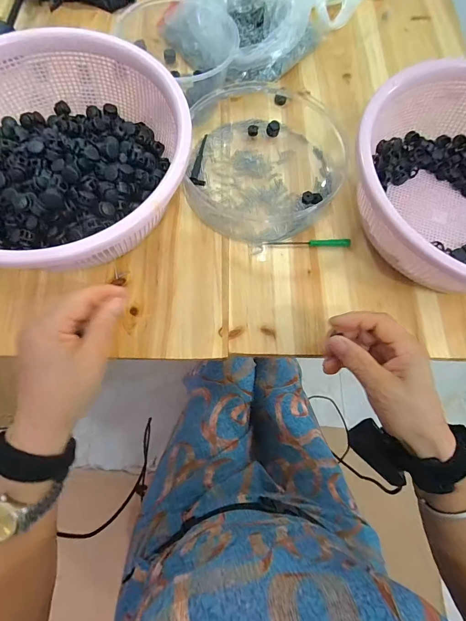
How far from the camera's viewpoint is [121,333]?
36.4 cm

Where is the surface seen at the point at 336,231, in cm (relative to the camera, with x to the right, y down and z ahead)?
(12.9, -9.9, 41.7)

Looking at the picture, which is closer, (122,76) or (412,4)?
(122,76)

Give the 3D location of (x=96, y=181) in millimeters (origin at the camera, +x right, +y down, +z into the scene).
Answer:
(-141, -132, 345)

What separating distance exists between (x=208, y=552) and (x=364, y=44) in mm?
713

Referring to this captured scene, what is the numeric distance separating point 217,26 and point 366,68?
0.23 m

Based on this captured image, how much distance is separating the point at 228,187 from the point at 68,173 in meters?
0.18

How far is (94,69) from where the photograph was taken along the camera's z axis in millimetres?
482

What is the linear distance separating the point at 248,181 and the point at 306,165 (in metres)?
0.08

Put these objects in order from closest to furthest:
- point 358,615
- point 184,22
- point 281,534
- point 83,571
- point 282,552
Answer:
1. point 358,615
2. point 282,552
3. point 281,534
4. point 184,22
5. point 83,571

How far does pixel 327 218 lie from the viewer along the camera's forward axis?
16.57 inches

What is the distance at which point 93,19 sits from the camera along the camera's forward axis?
0.52m

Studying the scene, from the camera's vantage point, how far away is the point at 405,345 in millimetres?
285

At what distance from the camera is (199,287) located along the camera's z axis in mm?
387

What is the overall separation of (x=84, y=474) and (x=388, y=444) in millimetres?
938

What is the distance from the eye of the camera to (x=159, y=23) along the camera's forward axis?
51.3cm

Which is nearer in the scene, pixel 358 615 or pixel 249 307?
pixel 358 615

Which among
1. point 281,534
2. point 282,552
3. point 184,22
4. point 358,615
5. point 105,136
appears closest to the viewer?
point 358,615

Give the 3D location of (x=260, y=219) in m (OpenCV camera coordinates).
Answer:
(0.033, -0.112, 0.413)

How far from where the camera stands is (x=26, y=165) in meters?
0.34

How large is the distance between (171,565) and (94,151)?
1.468ft

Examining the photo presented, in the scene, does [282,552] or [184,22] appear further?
[184,22]

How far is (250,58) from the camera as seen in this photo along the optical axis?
44.3 centimetres
